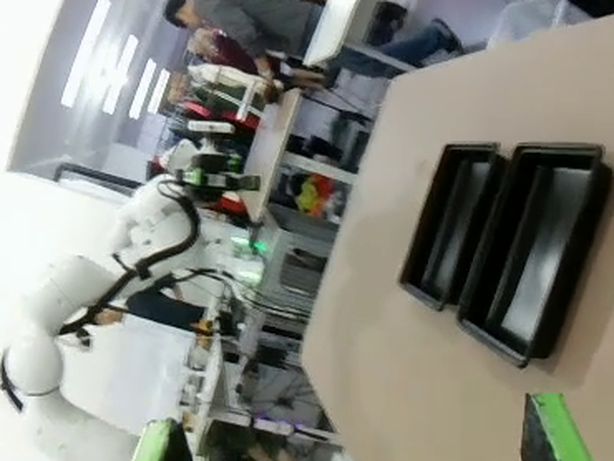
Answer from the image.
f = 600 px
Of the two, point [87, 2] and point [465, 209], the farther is point [87, 2].
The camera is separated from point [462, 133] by 76.2 cm.
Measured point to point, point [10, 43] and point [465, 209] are 434.8 cm apart.
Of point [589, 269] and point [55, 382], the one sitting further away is point [55, 382].
